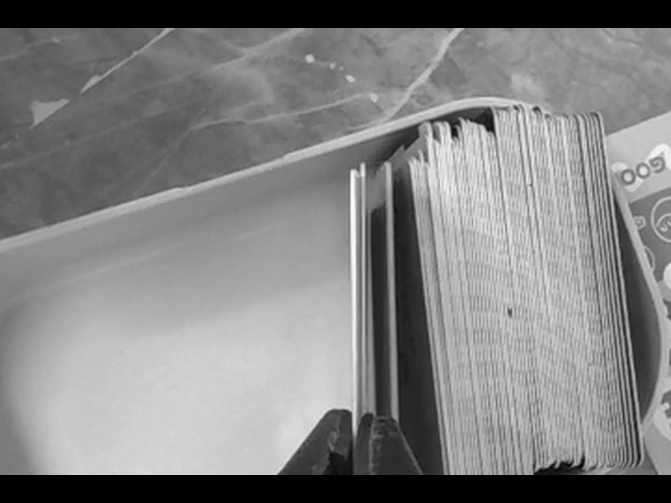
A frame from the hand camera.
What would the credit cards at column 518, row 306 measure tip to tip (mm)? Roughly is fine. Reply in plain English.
Taking its longest dimension, the credit cards at column 518, row 306 measures about 84 millimetres.
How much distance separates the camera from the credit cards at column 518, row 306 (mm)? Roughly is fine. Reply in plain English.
The credit cards at column 518, row 306 has a depth from the camera of 188 millimetres.
